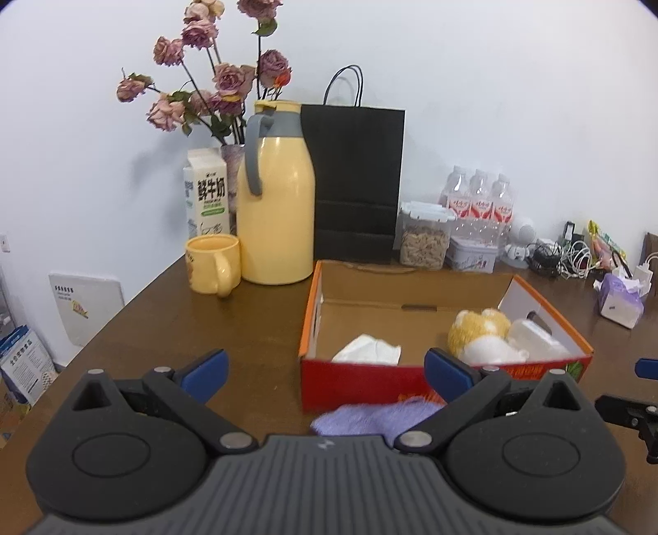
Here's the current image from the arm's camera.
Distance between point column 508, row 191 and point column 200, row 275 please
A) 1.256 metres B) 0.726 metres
B
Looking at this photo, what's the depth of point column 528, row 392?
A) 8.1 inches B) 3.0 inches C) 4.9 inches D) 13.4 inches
B
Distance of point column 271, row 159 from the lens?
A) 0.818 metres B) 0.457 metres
B
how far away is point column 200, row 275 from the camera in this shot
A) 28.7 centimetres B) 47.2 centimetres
B
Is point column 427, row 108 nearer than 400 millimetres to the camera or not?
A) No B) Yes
A
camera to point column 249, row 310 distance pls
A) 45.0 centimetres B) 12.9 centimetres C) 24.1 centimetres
A
